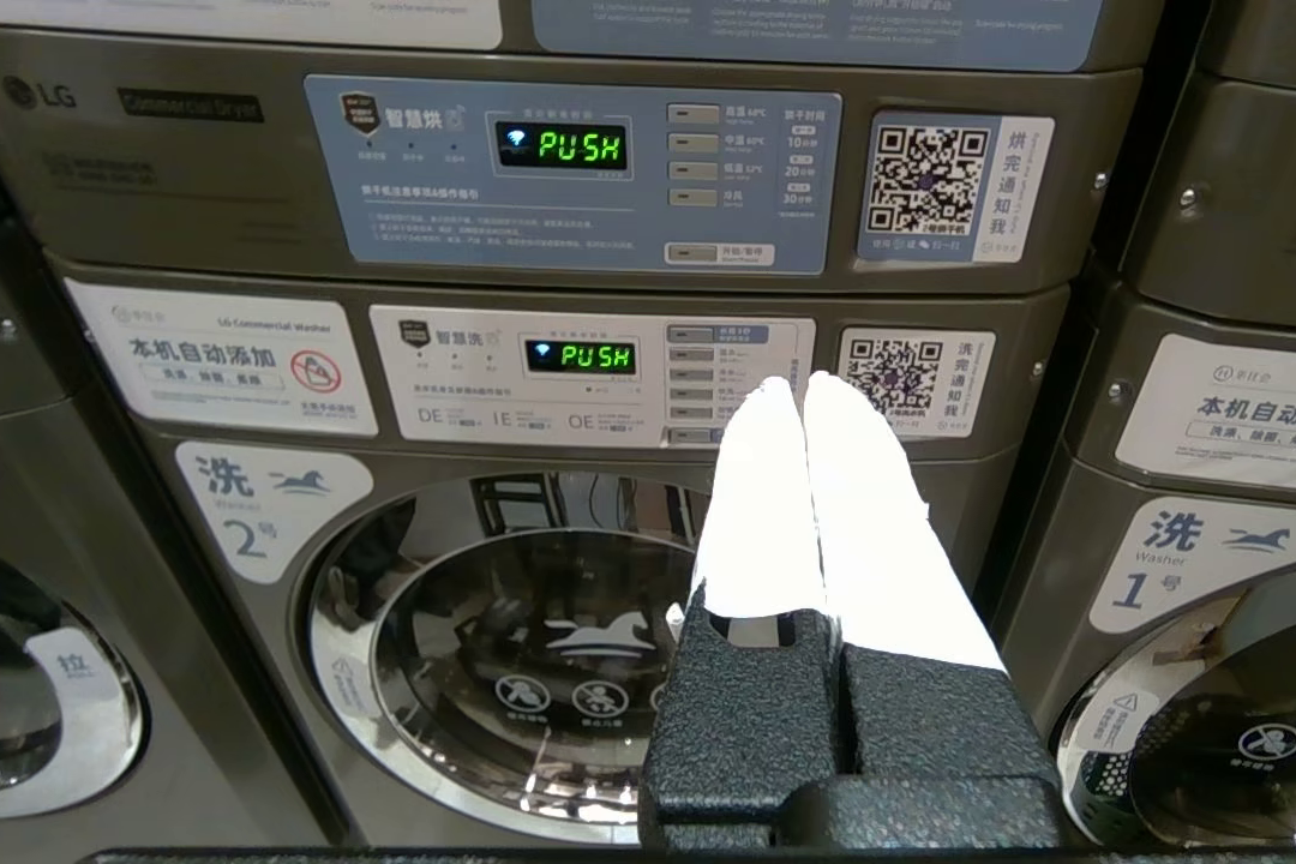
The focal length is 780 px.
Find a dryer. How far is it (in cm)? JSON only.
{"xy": [1247, 610], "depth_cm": 62.6}
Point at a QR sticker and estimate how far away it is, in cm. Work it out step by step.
Pixel: (928, 163)
Edges: (871, 177), (981, 183)
Size in pixels = sqrt((981 - 871)^2 + (183 - 177)^2) = 110 px
True size ≈ 6.3 cm
Depth = focal length * true size / size in pixels = 780 * 6.3 / 110 = 44.7 cm
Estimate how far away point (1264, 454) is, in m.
0.531
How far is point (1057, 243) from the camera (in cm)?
47.4
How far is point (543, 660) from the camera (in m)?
0.727
